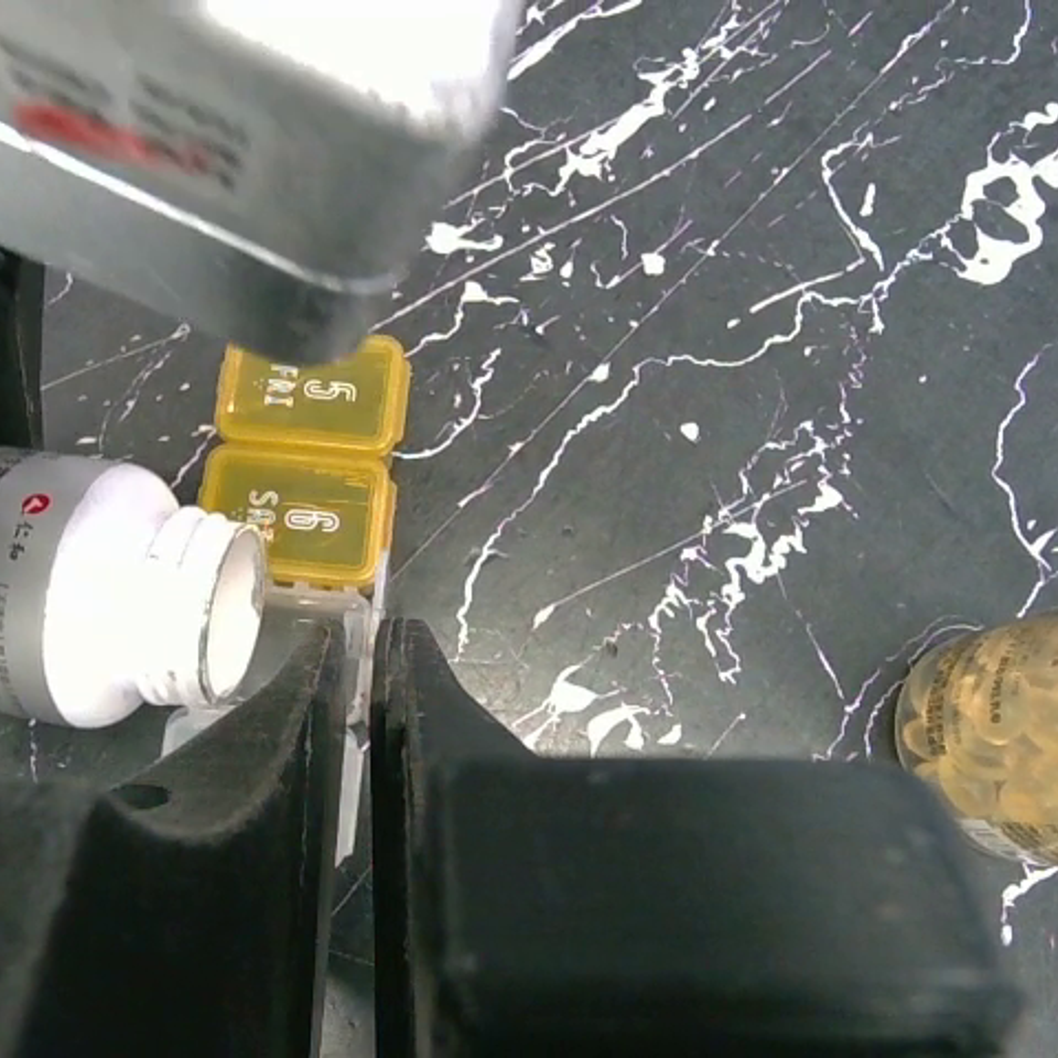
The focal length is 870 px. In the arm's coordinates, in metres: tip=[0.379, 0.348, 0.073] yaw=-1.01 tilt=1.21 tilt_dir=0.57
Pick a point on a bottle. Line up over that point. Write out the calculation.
Bottle: at (40, 585)
Spot straight below the gripper: (364, 634)
Gap right in the image ≈ -0.053 m
Gap up in the image ≈ 0.006 m
Image right, in the arm's axes = (cos(yaw), sin(yaw)) = (cos(-1.01), sin(-1.01)) = (0.532, -0.847)
Image up, in the arm's axes = (-sin(yaw), cos(yaw)) = (0.847, 0.532)
Move = gap right × image right + gap up × image up = -0.053 × (0.532, -0.847) + 0.006 × (0.847, 0.532) = (-0.023, 0.048) m
Goal = tip + move = (0.379, 0.348) + (-0.023, 0.048) = (0.356, 0.396) m
Length of the move = √((-0.023)² + 0.048²) = 0.053 m
Lined up already (within 0.02 m)? 0.053 ≥ 0.02, so no
